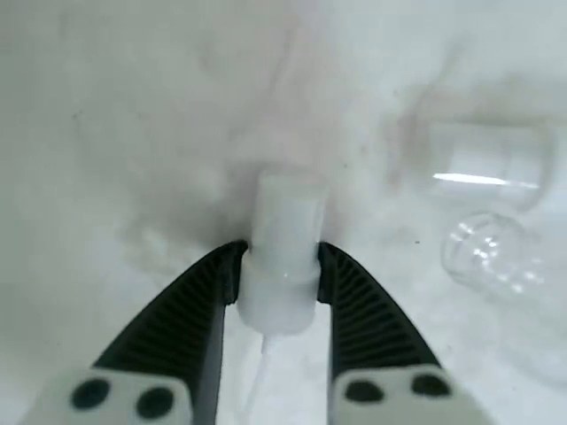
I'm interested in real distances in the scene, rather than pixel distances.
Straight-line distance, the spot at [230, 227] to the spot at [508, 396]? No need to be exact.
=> 134 mm
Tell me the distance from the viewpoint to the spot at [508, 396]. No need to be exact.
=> 166 mm
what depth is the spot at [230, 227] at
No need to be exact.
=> 139 mm
